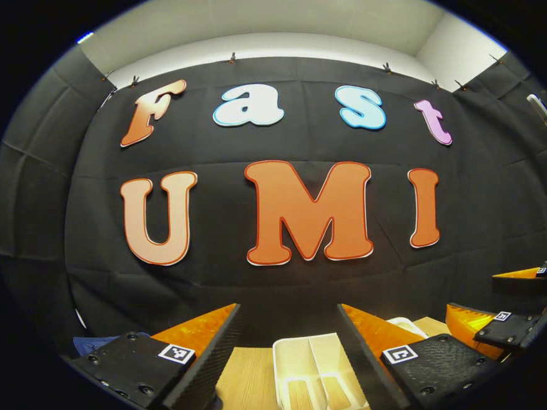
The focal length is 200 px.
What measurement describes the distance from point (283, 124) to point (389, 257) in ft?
1.894

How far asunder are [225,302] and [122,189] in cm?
53.5

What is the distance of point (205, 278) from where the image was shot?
529 millimetres

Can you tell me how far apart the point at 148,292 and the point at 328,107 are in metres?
0.953

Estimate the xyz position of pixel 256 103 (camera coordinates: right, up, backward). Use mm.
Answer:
(-61, 388, -591)

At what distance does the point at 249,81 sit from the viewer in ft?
1.978

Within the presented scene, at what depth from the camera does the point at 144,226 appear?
0.527 m

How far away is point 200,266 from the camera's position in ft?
1.740

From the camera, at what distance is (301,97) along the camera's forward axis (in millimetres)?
601

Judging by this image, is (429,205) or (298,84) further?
(298,84)

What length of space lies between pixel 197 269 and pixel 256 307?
22.1 cm

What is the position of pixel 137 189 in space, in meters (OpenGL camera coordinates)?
(-0.438, 0.063, -0.535)

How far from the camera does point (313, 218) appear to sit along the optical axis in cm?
54.0

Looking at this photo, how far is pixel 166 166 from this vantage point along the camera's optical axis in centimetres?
54.8

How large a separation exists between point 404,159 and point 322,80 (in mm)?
460

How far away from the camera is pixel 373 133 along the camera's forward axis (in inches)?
21.95

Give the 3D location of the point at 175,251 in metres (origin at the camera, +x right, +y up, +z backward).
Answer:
(-0.294, -0.150, -0.527)

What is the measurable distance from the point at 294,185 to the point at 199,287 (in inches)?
17.61

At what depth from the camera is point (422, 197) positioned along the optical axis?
0.511 meters
